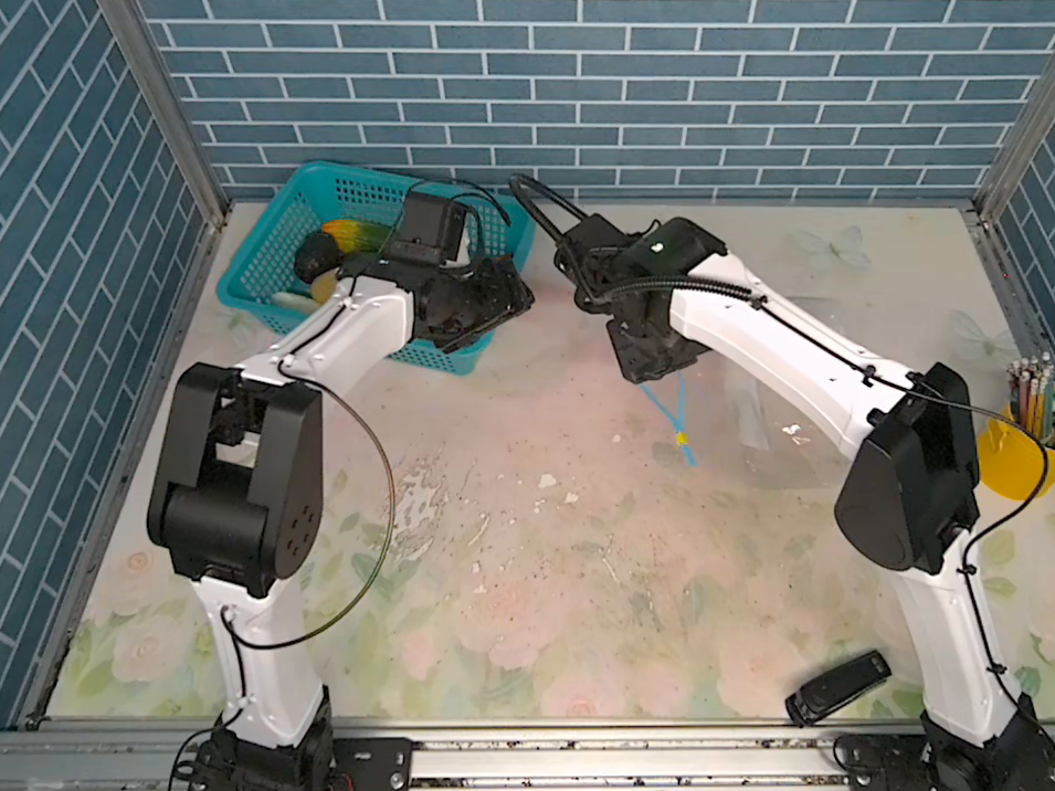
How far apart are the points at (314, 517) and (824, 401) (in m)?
0.355
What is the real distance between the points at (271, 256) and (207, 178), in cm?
22.6
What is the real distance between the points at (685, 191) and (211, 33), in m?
0.704
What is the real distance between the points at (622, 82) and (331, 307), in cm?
60.4
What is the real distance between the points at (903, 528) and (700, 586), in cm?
38.6
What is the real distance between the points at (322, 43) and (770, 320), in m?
0.733
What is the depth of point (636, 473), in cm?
96.0
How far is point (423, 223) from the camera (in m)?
0.776
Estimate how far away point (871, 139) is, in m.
1.182
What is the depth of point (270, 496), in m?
0.507
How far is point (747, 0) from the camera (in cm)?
101.0
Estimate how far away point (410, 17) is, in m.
1.029
